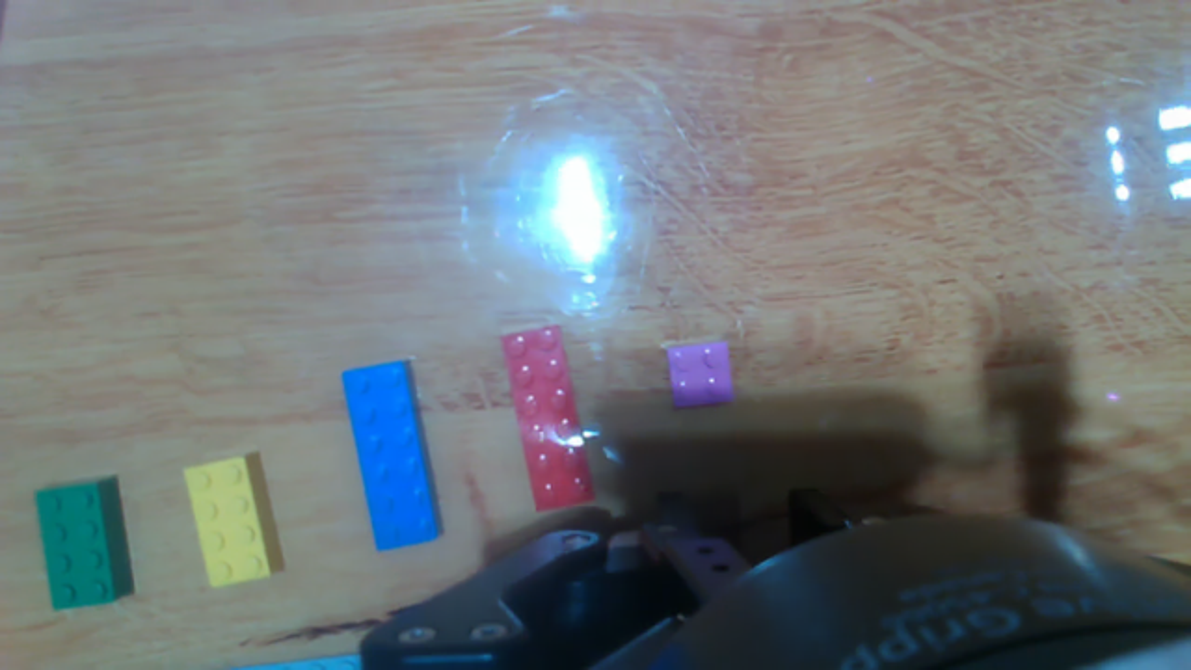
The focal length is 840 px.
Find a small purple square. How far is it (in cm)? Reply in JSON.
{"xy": [700, 375], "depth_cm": 22.7}
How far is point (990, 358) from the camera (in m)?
0.23
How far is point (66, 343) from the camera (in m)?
0.23
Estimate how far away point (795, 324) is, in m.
0.23
